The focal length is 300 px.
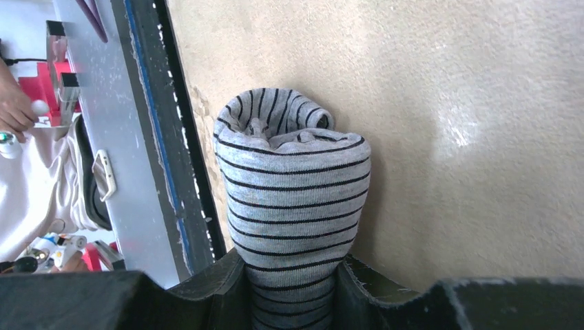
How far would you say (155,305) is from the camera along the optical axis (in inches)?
1.66

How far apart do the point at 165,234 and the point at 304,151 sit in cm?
32.5

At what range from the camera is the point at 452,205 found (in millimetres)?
101

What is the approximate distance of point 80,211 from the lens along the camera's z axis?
899 millimetres

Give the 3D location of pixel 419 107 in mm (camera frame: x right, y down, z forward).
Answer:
(42, -21, 103)

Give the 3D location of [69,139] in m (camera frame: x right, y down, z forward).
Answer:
(-0.708, -0.092, 0.918)

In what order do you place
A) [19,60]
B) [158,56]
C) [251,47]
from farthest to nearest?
[19,60] > [158,56] > [251,47]

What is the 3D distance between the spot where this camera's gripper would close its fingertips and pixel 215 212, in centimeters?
12.8

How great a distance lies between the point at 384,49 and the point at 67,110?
94.0 cm

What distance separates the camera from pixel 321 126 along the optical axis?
126 millimetres

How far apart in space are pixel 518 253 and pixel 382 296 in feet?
0.16

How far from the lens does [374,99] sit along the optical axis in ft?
0.38

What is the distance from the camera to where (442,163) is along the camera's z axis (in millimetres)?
101

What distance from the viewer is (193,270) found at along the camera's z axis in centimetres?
31.2

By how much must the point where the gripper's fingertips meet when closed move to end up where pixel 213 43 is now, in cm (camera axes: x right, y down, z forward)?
(-5.4, -12.0, 5.2)

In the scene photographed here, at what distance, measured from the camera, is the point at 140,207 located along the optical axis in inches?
16.77

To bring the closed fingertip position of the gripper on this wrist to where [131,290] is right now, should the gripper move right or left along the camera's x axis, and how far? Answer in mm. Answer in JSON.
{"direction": "left", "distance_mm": 19}

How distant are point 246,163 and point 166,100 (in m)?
0.22

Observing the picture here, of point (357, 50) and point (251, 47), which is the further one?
point (251, 47)

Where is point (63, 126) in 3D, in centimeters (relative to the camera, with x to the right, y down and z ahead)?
(-70.2, -12.6, 88.8)

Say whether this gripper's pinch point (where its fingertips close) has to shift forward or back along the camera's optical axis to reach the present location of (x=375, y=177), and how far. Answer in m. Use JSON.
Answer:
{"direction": "back", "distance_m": 0.023}

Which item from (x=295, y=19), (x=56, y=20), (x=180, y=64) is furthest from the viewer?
(x=56, y=20)

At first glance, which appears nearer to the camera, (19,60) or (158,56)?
(158,56)

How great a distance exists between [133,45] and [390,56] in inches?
11.36

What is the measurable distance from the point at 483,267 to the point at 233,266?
0.270ft

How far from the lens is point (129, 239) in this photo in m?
0.56
